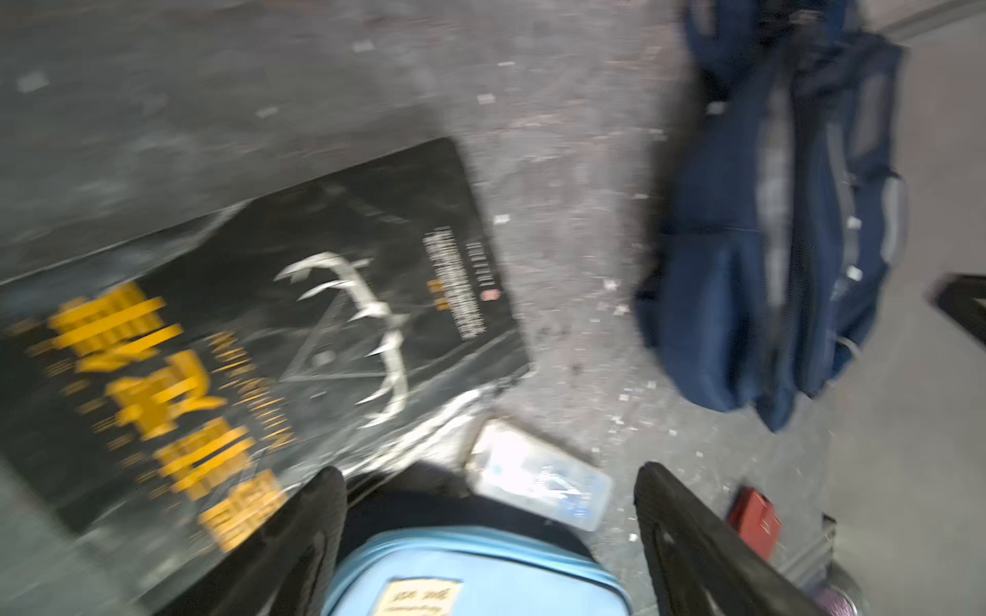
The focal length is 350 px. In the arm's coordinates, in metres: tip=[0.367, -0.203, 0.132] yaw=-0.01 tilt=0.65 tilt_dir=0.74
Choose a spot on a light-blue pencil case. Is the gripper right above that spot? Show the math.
Light-blue pencil case: at (469, 564)
Going straight down, the gripper lands at: (392, 386)
Gap right in the image ≈ 0.035 m
Gap up in the image ≈ -0.093 m
Image right, in the arm's axes = (cos(yaw), sin(yaw)) = (cos(-0.01), sin(-0.01)) = (1.000, -0.010)
Image up, in the arm's axes = (-sin(yaw), cos(yaw)) = (0.010, 1.000)
Move = gap right × image right + gap up × image up = 0.035 × (1.000, -0.010) + (-0.093) × (0.010, 1.000) = (0.034, -0.093) m
Goal = tip + move = (0.367, -0.203) + (0.034, -0.093) = (0.401, -0.296) m
Length of the move = √(0.034² + (-0.093)²) = 0.099 m
Lined up (within 0.02 m)? 0.099 ≥ 0.02, so no
